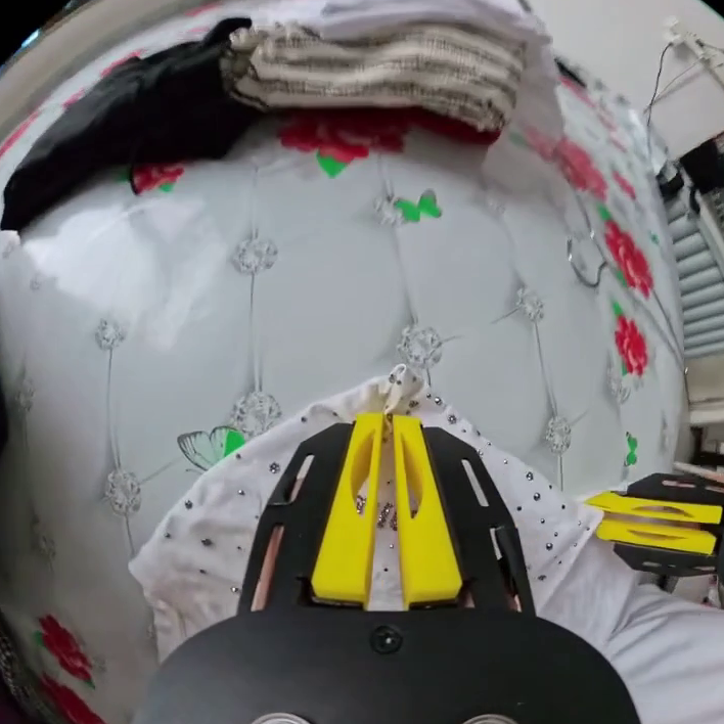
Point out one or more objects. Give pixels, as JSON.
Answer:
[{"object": "shirt", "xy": [206, 551]}]

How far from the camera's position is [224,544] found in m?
0.108

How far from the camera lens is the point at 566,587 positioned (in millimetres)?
121

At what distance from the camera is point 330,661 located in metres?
0.033

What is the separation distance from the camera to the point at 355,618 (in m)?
0.041

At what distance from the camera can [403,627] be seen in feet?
0.128
